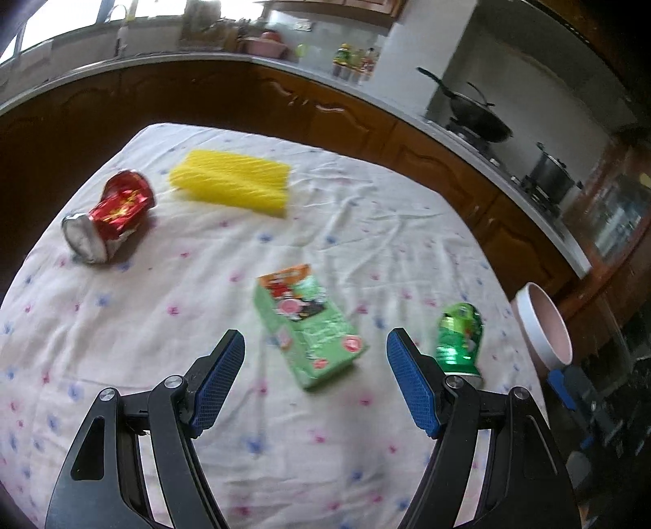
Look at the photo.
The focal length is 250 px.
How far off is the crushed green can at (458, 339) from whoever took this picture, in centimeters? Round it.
Relative to the camera, the crushed green can at (458, 339) sits at a depth of 18cm.
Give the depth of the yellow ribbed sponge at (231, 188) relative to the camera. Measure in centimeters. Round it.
In this image, the depth of the yellow ribbed sponge at (231, 188) is roughly 26cm.
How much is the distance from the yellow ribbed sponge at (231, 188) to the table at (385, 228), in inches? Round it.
Between the yellow ribbed sponge at (231, 188) and the table at (385, 228), the distance is 8in.
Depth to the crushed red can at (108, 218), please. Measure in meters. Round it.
The depth of the crushed red can at (108, 218) is 0.16m.
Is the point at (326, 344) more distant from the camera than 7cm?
Yes
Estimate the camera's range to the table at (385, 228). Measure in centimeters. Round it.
From the lens, the table at (385, 228) is about 34cm away.
